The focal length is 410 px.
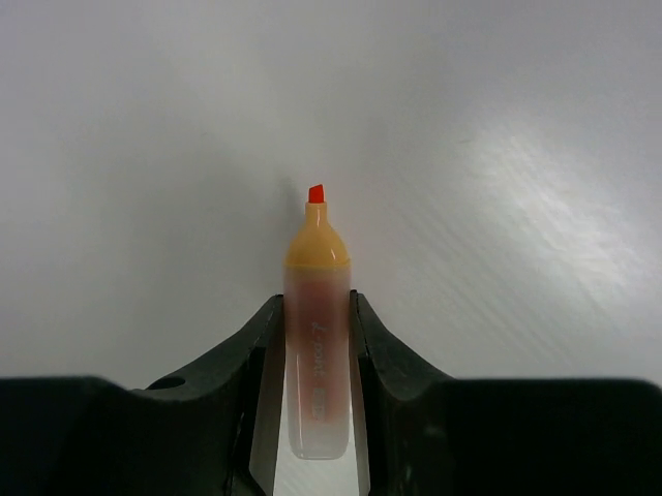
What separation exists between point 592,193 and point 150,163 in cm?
17.0

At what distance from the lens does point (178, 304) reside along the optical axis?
0.559ft

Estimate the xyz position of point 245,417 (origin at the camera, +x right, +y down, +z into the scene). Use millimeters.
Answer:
(-16, 31, 74)

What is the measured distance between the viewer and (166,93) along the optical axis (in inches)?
6.18

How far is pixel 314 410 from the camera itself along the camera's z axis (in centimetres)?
14.8

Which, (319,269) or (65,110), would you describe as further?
(65,110)

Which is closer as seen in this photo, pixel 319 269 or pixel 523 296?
pixel 319 269

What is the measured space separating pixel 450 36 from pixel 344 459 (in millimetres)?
174

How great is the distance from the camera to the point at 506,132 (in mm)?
150

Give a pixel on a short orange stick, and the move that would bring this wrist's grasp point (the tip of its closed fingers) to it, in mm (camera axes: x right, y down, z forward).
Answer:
(316,258), offset (0, -17, -15)

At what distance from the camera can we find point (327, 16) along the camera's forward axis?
14.8 centimetres

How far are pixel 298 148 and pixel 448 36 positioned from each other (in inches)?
2.66

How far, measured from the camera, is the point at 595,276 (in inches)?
6.15

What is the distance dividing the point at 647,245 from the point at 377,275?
0.103 m

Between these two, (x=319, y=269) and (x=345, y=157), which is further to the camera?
(x=345, y=157)

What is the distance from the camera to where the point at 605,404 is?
32 millimetres

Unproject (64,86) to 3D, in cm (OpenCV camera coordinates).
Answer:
(-10.6, -6.5, 15.9)

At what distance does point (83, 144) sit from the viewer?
16.2 cm
